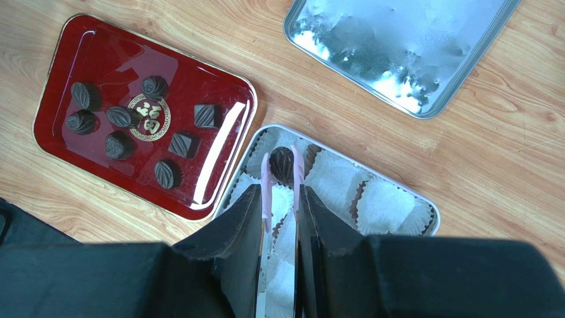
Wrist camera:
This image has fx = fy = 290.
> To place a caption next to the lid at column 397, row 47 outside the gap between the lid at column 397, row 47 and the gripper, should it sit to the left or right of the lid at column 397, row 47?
right
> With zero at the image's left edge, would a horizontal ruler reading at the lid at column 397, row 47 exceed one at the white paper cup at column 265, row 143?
yes
